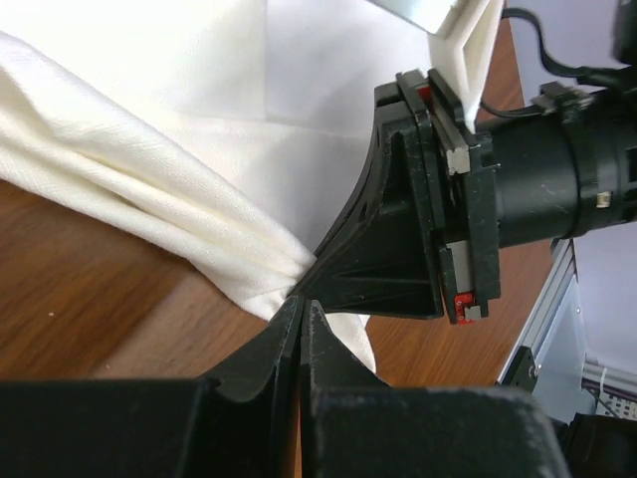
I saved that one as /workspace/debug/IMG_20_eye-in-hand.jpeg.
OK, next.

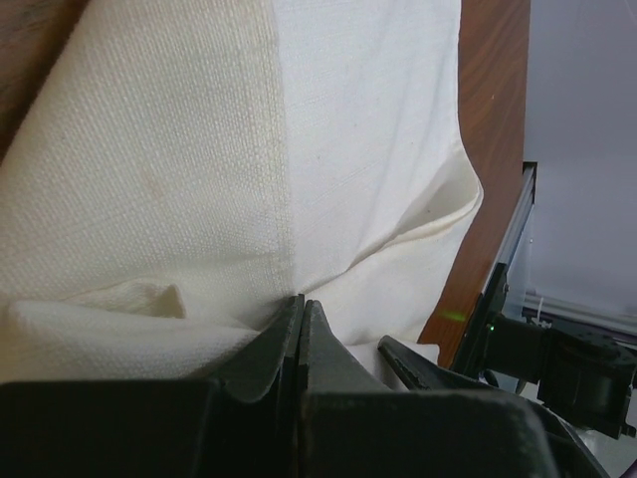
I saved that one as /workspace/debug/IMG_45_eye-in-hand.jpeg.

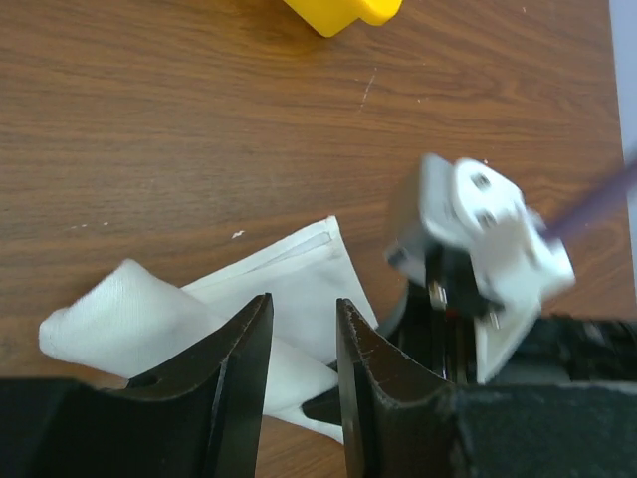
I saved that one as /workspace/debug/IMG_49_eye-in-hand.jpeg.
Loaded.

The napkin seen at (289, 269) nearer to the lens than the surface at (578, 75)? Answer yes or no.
yes
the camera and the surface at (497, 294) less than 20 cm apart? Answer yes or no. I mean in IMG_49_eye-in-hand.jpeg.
yes
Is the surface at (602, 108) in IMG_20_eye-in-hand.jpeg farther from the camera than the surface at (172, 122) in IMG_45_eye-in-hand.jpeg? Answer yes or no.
yes
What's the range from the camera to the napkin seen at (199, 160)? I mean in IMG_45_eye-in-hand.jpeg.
about 10.3 cm
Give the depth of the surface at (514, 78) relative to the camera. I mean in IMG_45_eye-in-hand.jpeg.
about 39.6 cm
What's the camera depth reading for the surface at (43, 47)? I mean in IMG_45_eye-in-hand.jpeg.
about 7.6 cm
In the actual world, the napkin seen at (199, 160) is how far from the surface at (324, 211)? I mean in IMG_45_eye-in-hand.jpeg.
about 6.3 cm
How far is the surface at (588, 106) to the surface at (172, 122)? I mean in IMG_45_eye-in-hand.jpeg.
about 57.6 cm
